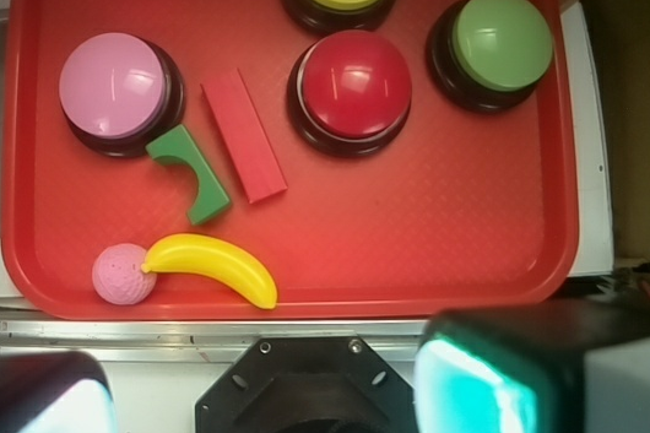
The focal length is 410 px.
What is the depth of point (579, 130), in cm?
30.1
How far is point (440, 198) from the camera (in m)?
0.293
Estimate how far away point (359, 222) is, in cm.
29.1
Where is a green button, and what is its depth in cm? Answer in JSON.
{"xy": [503, 43], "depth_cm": 26.6}
